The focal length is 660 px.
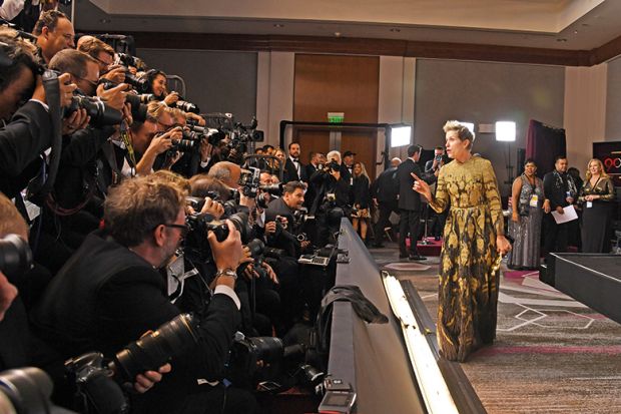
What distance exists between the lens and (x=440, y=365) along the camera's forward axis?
4.25 metres

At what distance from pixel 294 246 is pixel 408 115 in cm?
797

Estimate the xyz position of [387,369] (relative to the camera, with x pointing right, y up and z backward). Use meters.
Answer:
(0.28, -0.59, -2.38)

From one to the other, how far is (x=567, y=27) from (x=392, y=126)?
11.2 feet

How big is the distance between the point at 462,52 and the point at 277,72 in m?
3.53

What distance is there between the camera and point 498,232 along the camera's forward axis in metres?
4.45

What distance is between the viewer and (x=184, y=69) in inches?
486

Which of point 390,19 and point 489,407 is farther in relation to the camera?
point 390,19

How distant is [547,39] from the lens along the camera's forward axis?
11.7 metres

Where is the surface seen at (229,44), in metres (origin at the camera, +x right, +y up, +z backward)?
(-1.51, 3.03, -12.23)

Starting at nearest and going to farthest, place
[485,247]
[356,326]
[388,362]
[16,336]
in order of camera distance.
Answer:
[16,336]
[356,326]
[388,362]
[485,247]

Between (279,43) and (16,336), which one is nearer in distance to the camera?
(16,336)

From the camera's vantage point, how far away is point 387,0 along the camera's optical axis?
10797mm

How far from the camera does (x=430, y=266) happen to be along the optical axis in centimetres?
884

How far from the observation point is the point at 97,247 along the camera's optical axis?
1.80 m

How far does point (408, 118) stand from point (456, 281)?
27.7 ft

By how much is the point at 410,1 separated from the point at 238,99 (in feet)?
12.1

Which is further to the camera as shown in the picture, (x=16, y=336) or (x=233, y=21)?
(x=233, y=21)

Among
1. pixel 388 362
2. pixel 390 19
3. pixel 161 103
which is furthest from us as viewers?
pixel 390 19

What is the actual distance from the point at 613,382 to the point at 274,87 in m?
9.39

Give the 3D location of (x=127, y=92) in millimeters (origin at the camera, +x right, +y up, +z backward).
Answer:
(-723, 452, -2592)

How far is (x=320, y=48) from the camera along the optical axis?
12.3 metres

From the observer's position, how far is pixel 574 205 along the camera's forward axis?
9.52 m
